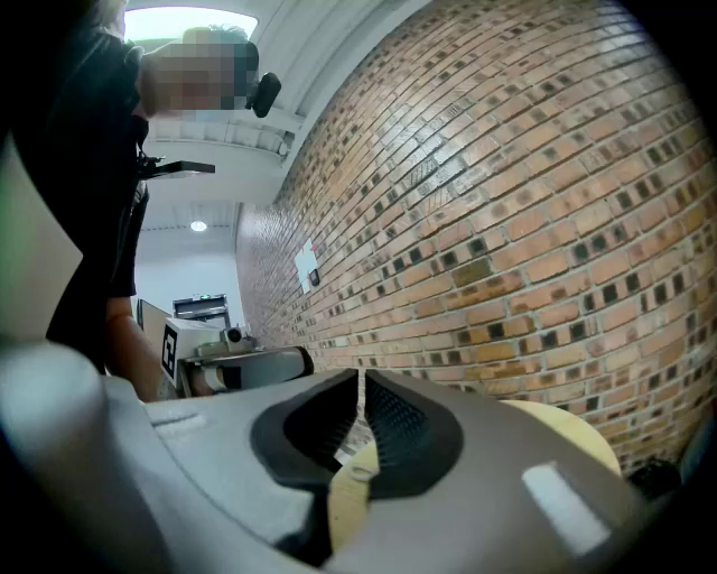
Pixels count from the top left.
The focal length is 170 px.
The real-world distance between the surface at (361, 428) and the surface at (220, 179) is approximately 225.1 centimeters.
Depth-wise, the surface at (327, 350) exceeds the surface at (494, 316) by 66.5 centimeters.
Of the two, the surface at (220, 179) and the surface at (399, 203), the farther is the surface at (220, 179).
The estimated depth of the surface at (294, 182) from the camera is 118.7 centimeters.
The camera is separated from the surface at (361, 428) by 90.4 centimeters.
